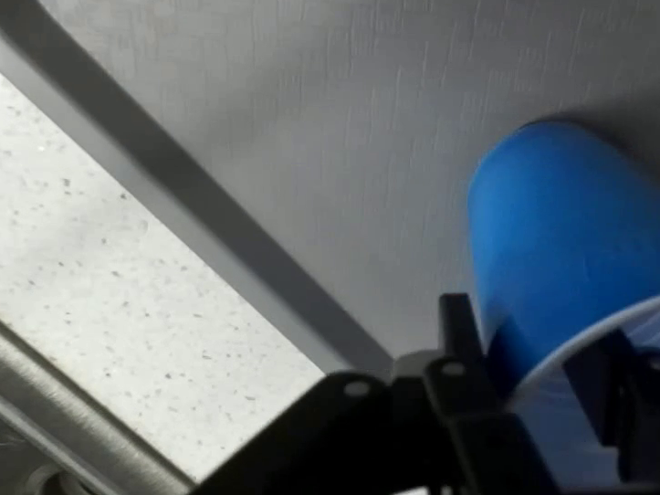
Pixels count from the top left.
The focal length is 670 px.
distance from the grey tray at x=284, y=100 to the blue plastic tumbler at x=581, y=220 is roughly 12.2 cm
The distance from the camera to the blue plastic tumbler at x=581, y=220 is 15.6 cm.
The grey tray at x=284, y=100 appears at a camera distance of 24.1 cm.
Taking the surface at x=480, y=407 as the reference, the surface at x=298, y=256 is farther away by 15.4 cm.
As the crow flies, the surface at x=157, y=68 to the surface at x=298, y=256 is 8.5 cm.
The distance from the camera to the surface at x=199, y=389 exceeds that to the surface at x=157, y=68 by 6.5 cm.
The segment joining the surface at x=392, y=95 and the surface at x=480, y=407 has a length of 14.6 cm.
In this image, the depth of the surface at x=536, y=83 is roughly 22.7 cm.
